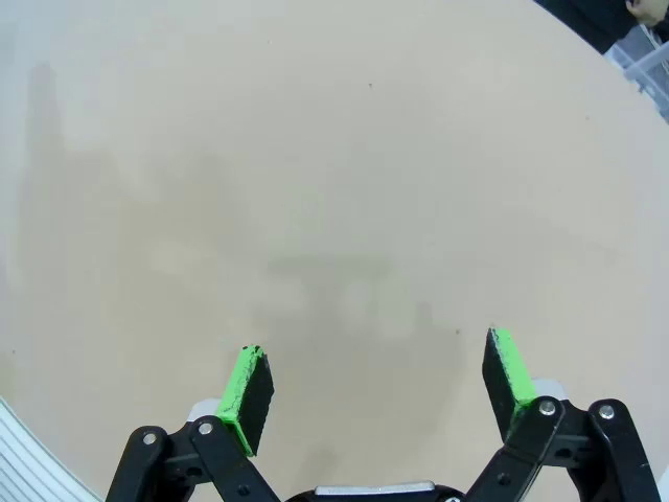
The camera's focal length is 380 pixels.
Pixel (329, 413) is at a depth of 0.240 m.
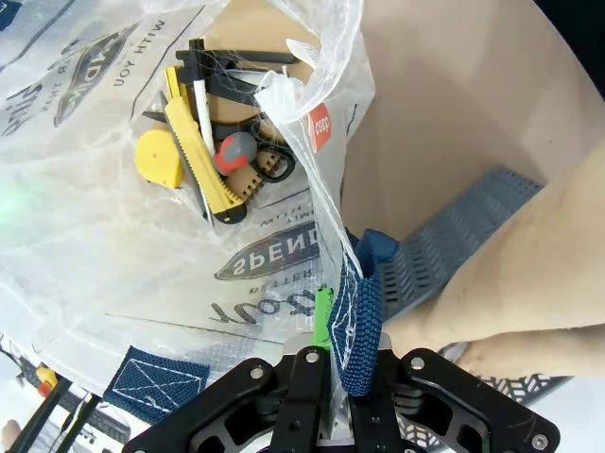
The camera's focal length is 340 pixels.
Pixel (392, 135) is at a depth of 0.332 m.
